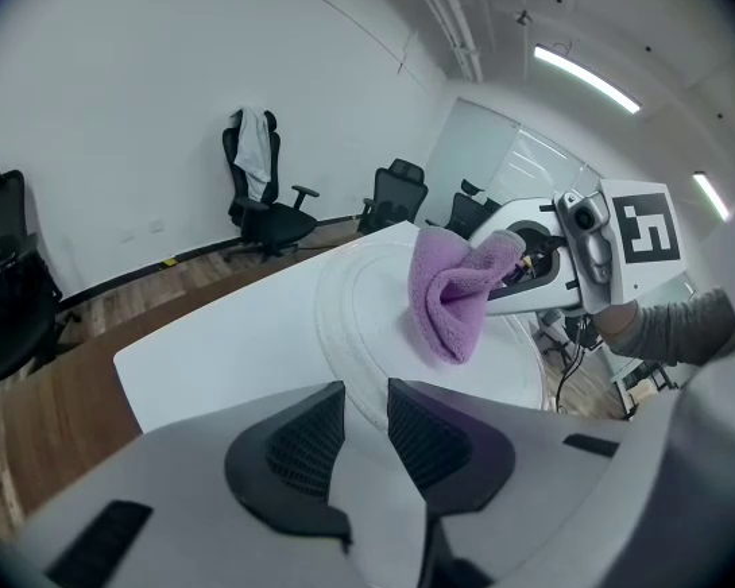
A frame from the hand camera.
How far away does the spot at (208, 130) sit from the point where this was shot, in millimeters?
about 857 mm
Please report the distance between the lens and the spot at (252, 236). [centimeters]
about 123.3 cm
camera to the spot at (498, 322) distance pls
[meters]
about 0.242 m
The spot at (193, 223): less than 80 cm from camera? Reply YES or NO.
NO
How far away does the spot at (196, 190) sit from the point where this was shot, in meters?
about 1.075 m
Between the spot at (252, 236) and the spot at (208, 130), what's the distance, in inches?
about 31.2 in
